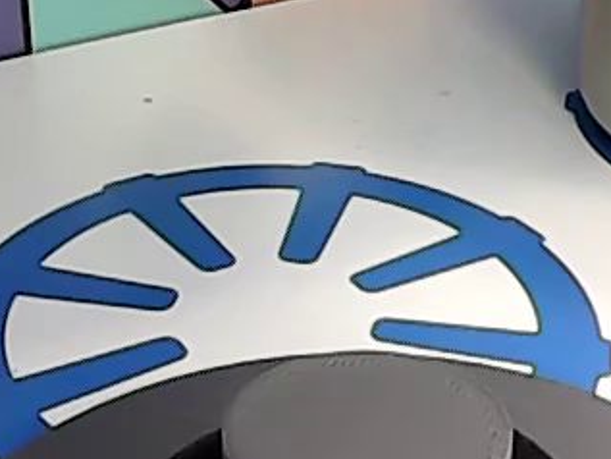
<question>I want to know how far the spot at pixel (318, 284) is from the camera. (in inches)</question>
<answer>~8.2 in.</answer>
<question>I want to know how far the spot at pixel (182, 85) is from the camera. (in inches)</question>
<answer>~11.0 in.</answer>
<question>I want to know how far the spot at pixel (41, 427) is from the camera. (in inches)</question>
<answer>~6.9 in.</answer>
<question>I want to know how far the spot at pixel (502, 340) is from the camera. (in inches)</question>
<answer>~7.6 in.</answer>
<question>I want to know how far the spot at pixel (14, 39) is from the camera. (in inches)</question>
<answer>~11.5 in.</answer>
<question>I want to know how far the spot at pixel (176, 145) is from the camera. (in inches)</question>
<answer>~10.0 in.</answer>
